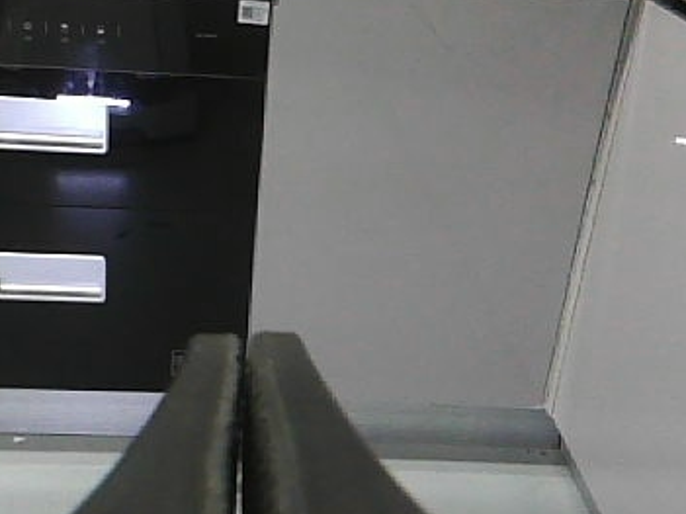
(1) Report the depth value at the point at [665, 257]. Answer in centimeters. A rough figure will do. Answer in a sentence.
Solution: The distance from the camera to the point at [665, 257] is 120 cm.
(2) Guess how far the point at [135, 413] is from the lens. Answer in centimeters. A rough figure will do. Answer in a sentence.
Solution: The point at [135, 413] appears at a camera distance of 153 cm.
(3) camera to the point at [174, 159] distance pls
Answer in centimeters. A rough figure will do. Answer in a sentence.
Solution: From the viewpoint of this photo, the point at [174, 159] is 132 cm away.
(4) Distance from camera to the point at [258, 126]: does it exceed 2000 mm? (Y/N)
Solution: N
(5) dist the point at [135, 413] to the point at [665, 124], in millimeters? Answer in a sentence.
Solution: Taking depth into account, the point at [135, 413] and the point at [665, 124] are 880 mm apart.
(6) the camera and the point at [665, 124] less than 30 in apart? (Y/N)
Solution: N
